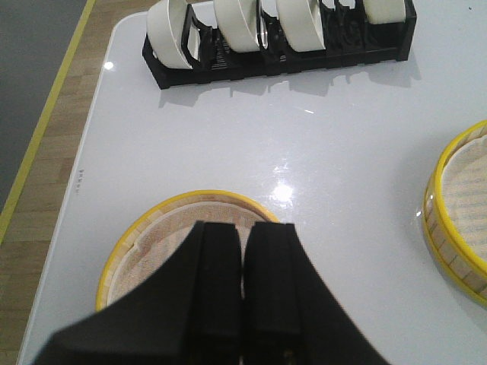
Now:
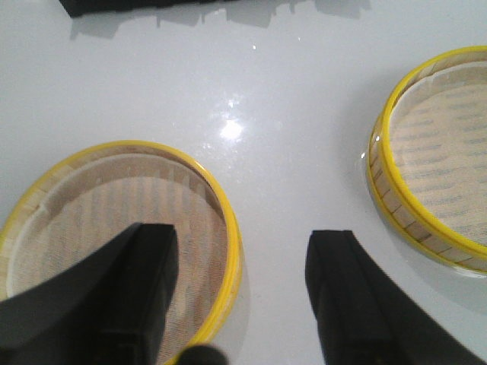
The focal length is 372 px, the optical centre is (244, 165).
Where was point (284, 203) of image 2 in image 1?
[344, 251]
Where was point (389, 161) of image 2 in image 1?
[443, 214]
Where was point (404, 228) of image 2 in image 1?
[462, 279]
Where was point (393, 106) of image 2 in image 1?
[445, 164]
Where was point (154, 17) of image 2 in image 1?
[228, 89]
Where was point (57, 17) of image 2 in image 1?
[149, 89]
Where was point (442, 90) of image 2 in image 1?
out of view
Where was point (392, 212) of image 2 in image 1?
[449, 263]
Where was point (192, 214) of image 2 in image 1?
hidden
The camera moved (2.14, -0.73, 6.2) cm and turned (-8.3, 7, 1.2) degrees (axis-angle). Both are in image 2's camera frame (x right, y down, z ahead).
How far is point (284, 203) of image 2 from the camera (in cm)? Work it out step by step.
Same point in image 1: (344, 251)
Lens distortion: small
Without the rotation = (344, 251) rotated by (8.3, -7, -1.2) degrees = (296, 193)
Disparity in x = 296 - 284 = 12 px
Pixels from centre = 296 - 244 = 52 px
Depth = (focal length * move right - pixels from centre * move ahead) / disparity = (372 * 2.14 - 52 * 6.2) / 12 = (796.08 - 322.4) / 12 = 473.68 / 12 = 39.5 cm
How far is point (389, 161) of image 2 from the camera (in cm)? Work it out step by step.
Same point in image 1: (443, 214)
Lens distortion: small
Without the rotation = (443, 214) rotated by (8.3, -7, -1.2) degrees = (387, 155)
Disparity in y = 155 - 161 = -6 px, too small to triangulate
Depth ~ 33.4 cm
